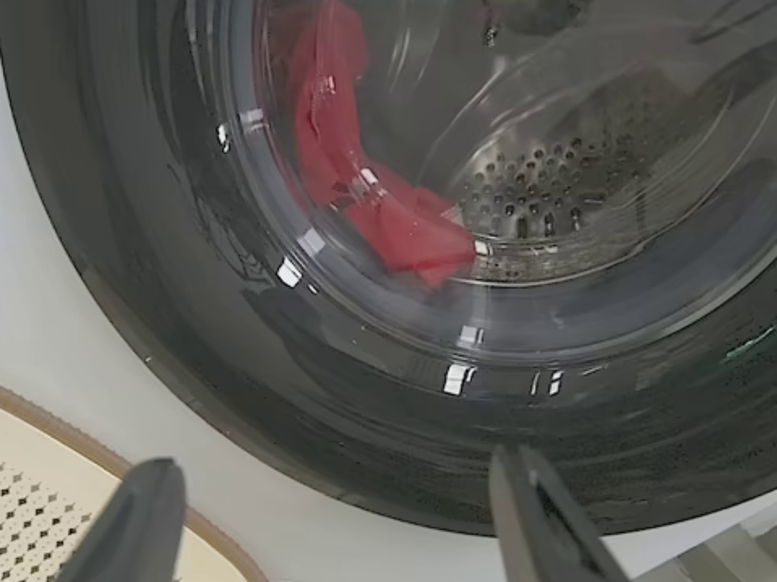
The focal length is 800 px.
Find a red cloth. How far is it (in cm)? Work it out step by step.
Pixel: (394, 211)
Opposite edges: (298, 38), (423, 282)
Size in the image = sqrt((423 - 298)^2 + (282 - 38)^2) = 274 px
Real size: about 15.8 cm
Distance from the camera = focal length * real size / size in the image = 800 * 15.8 / 274 = 46.1 cm
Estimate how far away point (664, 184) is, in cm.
43.3
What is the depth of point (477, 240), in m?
0.487
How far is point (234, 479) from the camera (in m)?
0.519
